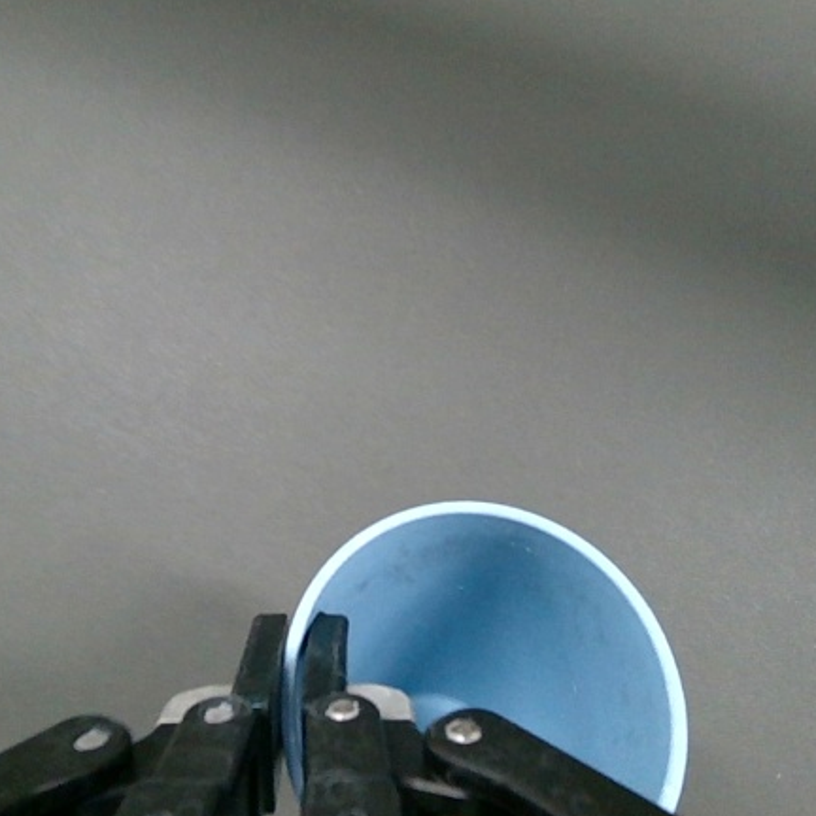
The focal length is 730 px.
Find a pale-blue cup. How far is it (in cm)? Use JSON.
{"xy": [478, 605], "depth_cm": 18.8}
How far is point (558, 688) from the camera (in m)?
0.178
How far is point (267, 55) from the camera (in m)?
0.385
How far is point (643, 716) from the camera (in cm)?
14.7
